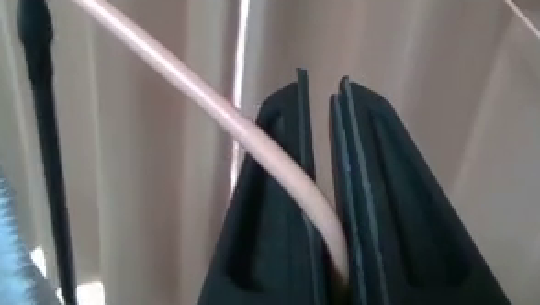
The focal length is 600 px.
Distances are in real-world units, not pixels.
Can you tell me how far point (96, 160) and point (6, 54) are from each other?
20.6 cm

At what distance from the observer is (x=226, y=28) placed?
0.642m

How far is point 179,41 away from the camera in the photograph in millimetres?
702

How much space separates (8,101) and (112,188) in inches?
8.28

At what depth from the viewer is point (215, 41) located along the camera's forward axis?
25.98 inches

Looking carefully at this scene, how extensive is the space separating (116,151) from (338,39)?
17.01 inches

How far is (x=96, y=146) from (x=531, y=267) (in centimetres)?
63.1

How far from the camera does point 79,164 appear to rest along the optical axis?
942 millimetres

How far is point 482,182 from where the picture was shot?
66.2cm

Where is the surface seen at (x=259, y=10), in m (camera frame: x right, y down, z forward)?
(-0.010, -0.155, 0.633)

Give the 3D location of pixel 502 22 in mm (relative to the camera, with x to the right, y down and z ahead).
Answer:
(220, -123, 546)

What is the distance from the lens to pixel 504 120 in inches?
23.85

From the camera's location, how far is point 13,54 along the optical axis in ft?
2.824

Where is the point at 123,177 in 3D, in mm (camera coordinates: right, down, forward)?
(-230, 39, 936)

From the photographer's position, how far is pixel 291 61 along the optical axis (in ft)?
2.209

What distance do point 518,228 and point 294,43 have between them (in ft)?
1.106

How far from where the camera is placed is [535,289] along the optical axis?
725 mm
